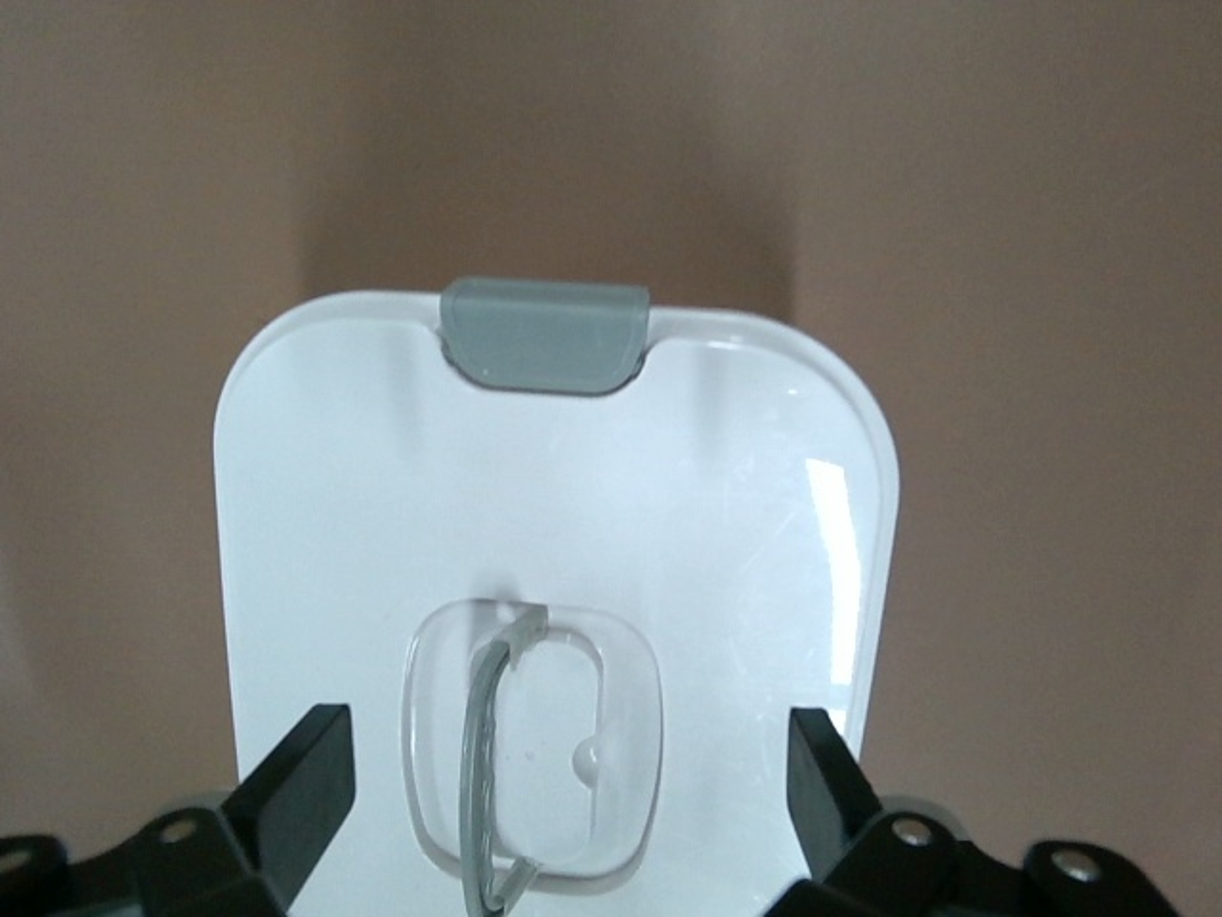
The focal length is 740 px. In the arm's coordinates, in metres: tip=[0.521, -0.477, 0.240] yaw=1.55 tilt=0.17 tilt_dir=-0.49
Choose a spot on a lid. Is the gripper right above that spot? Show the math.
Lid: at (613, 562)
Where the gripper would land: (607, 582)
Offset right in the picture ≈ 0.002 m
Offset up in the picture ≈ 0.008 m
Picture right, in the arm's axes = (cos(yaw), sin(yaw)) = (cos(1.55), sin(1.55)) = (0.021, 1.000)
Picture up, in the arm's axes = (-sin(yaw), cos(yaw)) = (-1.000, 0.021)
Move = offset right × picture right + offset up × picture up = 0.002 × (0.021, 1.000) + 0.008 × (-1.000, 0.021) = (-0.008, 0.002) m
Goal = tip + move = (0.521, -0.477) + (-0.008, 0.002) = (0.513, -0.475) m
Length of the move = √((-0.008)² + 0.002²) = 0.008 m
Lined up (within 0.02 m)? 0.008 < 0.02, so yes
